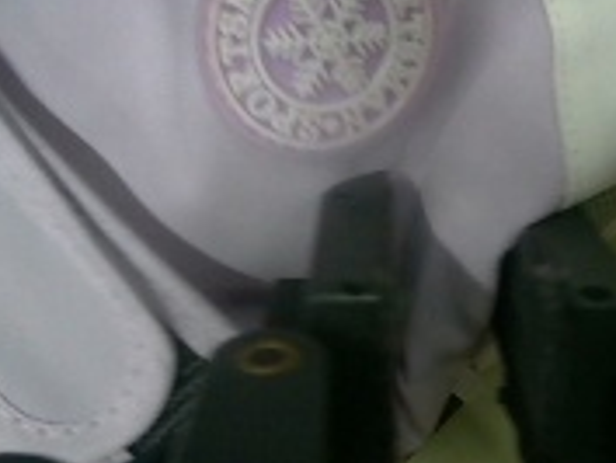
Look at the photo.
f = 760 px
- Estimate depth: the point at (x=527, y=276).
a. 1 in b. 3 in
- b
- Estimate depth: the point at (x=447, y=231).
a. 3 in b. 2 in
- a
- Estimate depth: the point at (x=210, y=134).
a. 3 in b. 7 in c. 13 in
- a
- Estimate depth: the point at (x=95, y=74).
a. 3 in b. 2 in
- a
